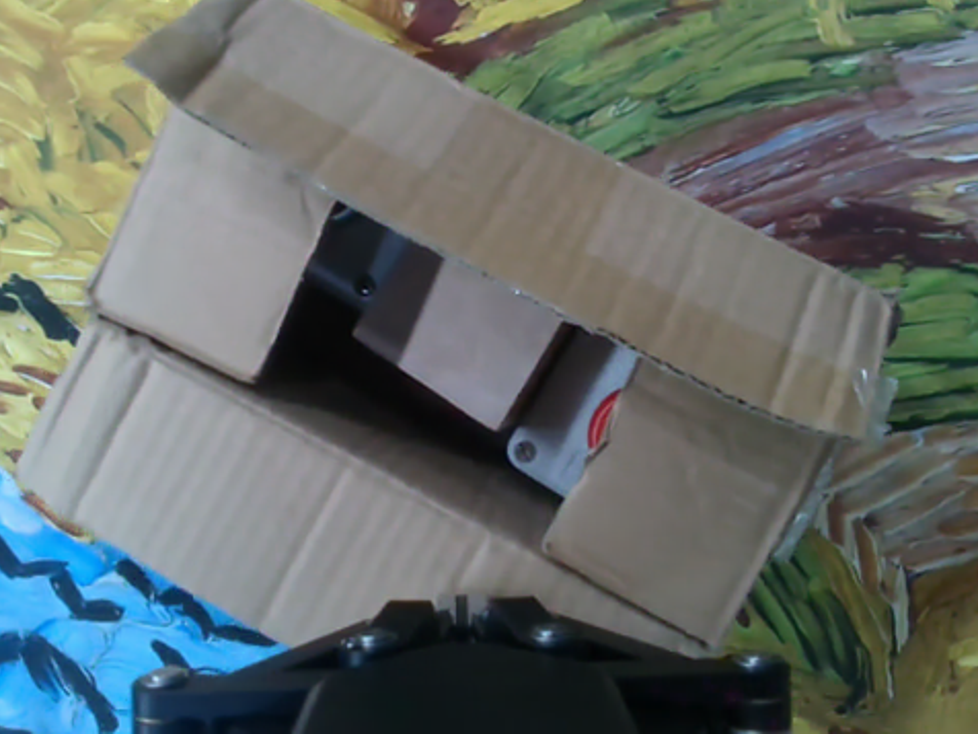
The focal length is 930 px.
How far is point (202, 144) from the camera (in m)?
0.269
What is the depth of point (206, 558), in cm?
26.9
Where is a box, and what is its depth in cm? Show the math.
Pixel: (315, 510)
Edge pixels: (118, 234), (763, 558)
Apparent size = √((763 - 118)² + (558 - 234)²) = 722 px
Physical size ≈ 20.6 cm
Distance from the camera = focal length × physical size / apparent size = 930 × 20.6 / 722 = 26.5 cm
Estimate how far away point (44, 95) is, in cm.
42.2
